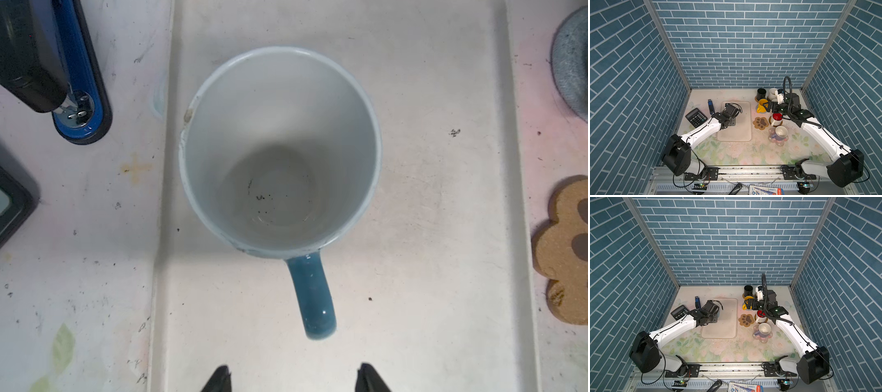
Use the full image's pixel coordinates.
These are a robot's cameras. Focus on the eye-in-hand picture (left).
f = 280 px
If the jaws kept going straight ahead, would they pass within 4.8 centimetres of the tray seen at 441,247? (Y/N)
N
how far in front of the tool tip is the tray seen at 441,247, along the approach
11.7 centimetres
